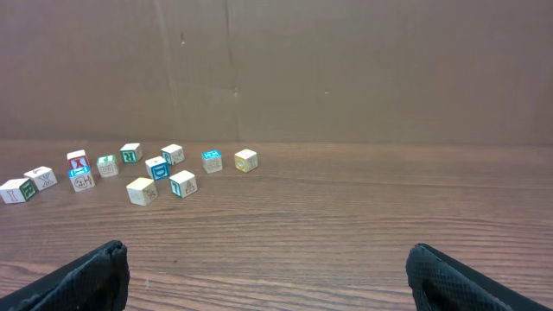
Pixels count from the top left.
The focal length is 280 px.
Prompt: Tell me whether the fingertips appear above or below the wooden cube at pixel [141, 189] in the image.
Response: below

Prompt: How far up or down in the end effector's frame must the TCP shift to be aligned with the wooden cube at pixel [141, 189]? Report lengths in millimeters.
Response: down by 156 millimeters

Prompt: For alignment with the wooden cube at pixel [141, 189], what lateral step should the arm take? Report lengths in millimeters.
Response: left by 206 millimeters

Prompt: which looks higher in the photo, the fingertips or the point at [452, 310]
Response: the fingertips

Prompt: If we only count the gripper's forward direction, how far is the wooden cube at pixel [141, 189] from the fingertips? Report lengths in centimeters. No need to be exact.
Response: 29 centimeters

